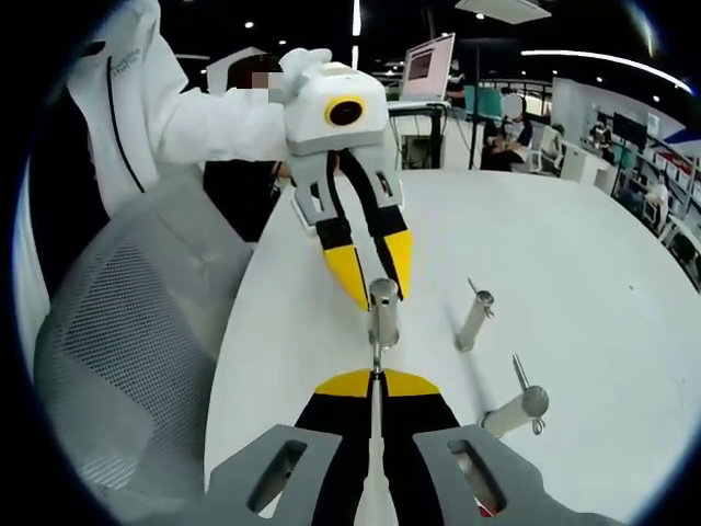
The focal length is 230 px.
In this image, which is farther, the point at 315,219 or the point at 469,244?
the point at 469,244

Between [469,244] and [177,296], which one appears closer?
[177,296]

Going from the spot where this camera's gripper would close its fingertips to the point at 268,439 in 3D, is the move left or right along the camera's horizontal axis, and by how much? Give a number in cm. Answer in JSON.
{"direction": "left", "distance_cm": 3.1}

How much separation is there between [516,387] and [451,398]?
2.35 inches

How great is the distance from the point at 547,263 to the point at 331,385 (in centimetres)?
31.9

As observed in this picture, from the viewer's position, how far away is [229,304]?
25.5 centimetres

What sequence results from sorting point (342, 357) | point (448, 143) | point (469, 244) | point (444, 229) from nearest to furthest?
1. point (342, 357)
2. point (469, 244)
3. point (444, 229)
4. point (448, 143)

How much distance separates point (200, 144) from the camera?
197 millimetres

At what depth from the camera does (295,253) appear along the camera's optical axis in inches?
11.97

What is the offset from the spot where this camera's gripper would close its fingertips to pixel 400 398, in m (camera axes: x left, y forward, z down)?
(-0.010, -0.045, -0.010)

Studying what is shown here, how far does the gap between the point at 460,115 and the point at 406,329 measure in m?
2.144

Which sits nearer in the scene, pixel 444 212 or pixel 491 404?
pixel 491 404

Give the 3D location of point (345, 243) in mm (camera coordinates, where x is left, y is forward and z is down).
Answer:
(13, 157, -16)

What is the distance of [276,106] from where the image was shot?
0.641 feet

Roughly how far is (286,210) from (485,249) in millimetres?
347

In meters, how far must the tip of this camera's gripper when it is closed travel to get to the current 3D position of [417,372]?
0.063

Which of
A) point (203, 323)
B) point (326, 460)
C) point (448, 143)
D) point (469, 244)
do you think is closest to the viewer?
point (326, 460)

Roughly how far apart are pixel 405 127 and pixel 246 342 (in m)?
1.961

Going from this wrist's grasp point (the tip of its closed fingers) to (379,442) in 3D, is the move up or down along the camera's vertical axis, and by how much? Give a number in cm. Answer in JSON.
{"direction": "down", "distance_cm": 6.1}

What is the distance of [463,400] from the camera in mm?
146

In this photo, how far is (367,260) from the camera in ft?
0.926

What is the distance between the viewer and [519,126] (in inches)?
60.15

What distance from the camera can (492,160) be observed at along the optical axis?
1.821 metres

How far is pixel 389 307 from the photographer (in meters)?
0.156

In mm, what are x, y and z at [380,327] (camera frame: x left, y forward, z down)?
(-12, 170, 44)

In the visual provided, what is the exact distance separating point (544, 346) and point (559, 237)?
0.817 ft

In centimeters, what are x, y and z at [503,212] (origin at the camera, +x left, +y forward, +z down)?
(-25.5, 36.3, -10.2)
